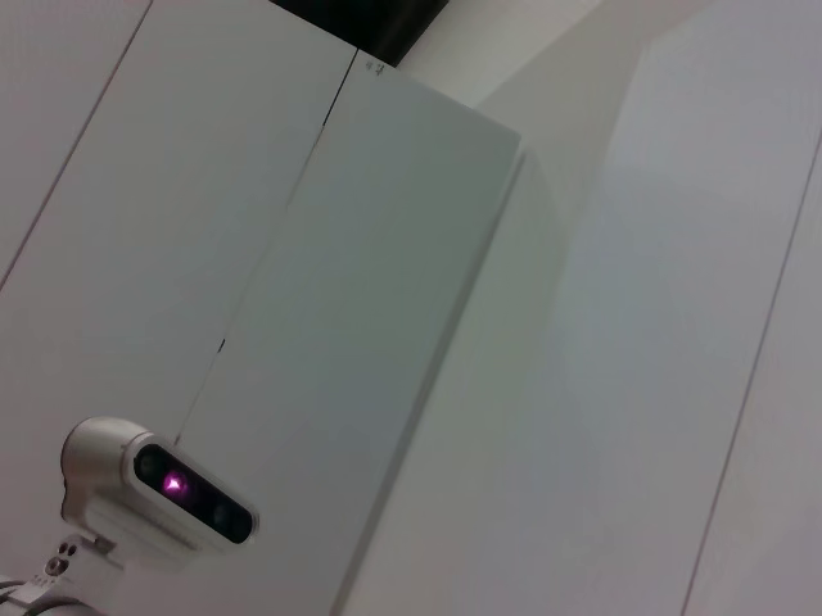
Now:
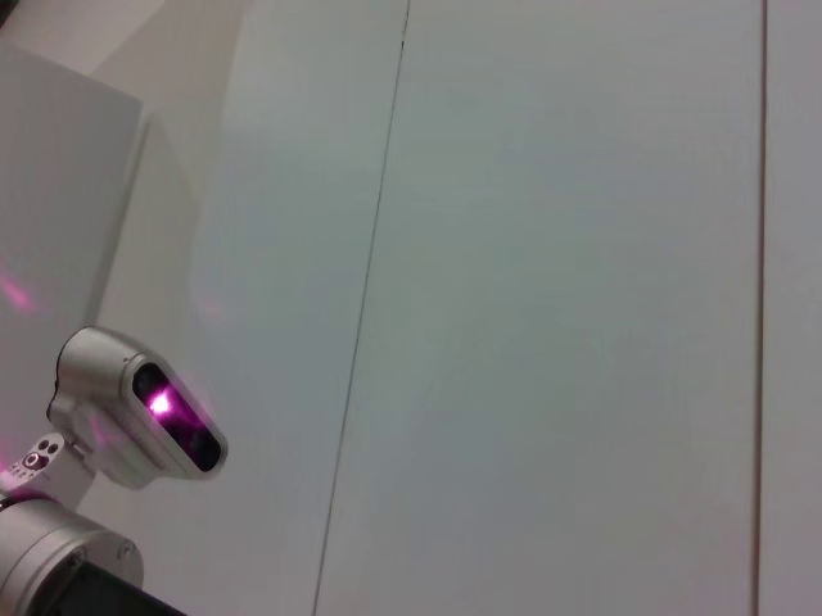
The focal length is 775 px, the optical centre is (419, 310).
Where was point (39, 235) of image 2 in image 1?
[414, 253]
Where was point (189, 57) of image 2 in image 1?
[575, 93]
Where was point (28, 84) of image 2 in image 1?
[426, 115]
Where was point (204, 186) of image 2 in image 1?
[575, 222]
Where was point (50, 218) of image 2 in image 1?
[426, 239]
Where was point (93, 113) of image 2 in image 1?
[476, 144]
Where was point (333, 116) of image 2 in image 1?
[735, 159]
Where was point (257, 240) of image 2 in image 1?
[627, 282]
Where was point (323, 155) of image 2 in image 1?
[717, 201]
